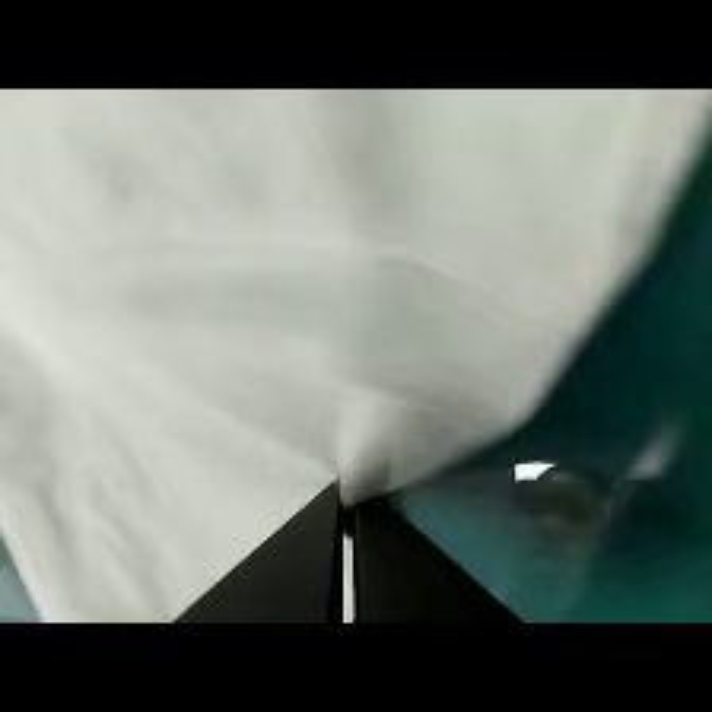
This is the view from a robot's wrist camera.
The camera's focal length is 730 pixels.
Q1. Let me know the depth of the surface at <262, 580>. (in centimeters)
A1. 11.8

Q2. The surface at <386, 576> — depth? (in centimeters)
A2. 12.0

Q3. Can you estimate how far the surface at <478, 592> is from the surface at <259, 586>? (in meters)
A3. 0.034

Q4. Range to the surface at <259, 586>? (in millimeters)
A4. 116

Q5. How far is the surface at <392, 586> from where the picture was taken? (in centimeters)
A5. 11.7

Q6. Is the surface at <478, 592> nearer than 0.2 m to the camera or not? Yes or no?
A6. Yes

